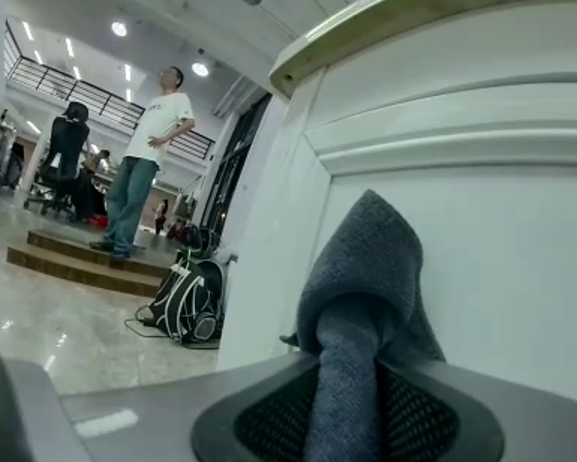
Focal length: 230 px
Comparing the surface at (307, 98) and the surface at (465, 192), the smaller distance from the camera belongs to the surface at (465, 192).
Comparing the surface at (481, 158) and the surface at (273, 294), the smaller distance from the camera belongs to the surface at (481, 158).
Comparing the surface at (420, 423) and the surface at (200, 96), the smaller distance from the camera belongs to the surface at (420, 423).
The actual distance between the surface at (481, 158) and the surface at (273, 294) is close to 15.2cm.
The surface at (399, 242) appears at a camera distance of 8.7cm.
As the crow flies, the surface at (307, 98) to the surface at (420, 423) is 25.5cm.
